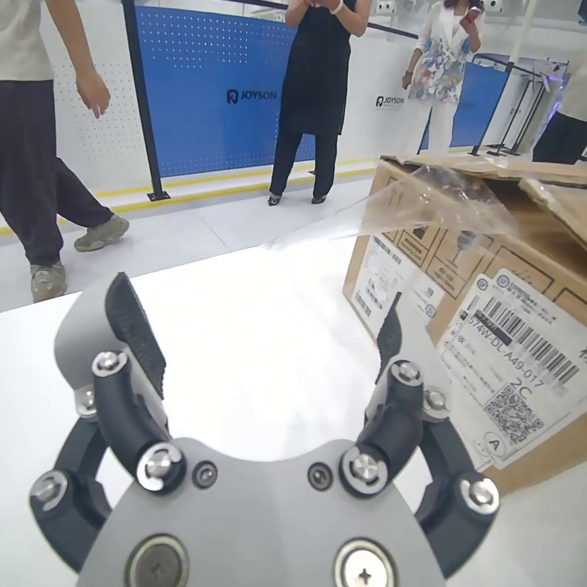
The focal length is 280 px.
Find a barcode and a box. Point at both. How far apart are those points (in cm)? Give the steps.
Barcode: at (506, 409), depth ≈ 15.7 cm
Box: at (522, 316), depth ≈ 14.2 cm
Difference across the image ≈ 5.9 cm
Depth difference = 15.7 − 14.2 = 1.5 cm
Distance = √(difference across the image² + depth difference²) = √(5.9² + 1.5²) = 6.1 cm
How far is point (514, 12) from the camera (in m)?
3.717
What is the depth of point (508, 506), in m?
0.176
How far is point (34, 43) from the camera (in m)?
0.743
